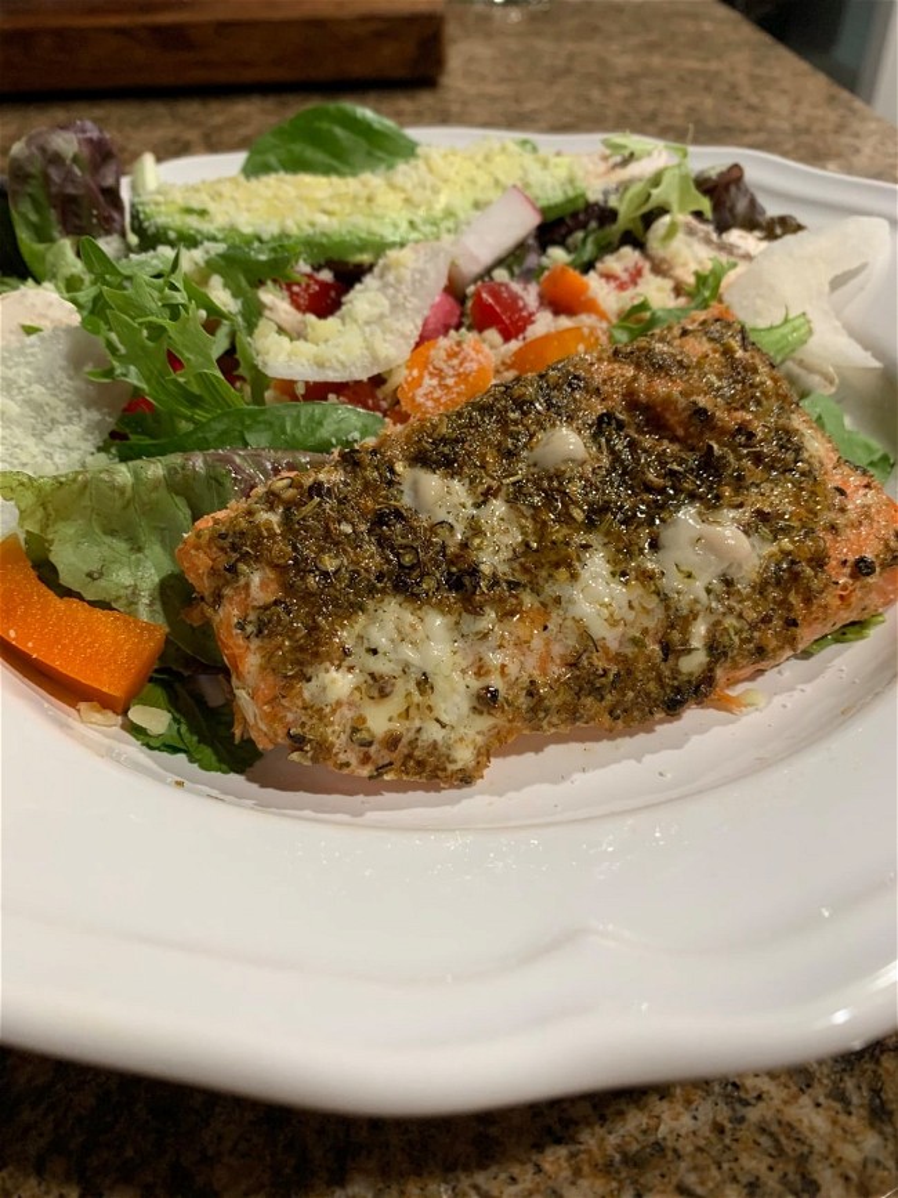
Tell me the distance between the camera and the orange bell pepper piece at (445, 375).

12.7 inches

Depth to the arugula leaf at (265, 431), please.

11.8 inches

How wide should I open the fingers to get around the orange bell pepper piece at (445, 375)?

0.7 inches

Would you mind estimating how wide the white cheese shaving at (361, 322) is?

0.8 inches

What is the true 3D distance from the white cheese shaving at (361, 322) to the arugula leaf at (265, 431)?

1.9 inches

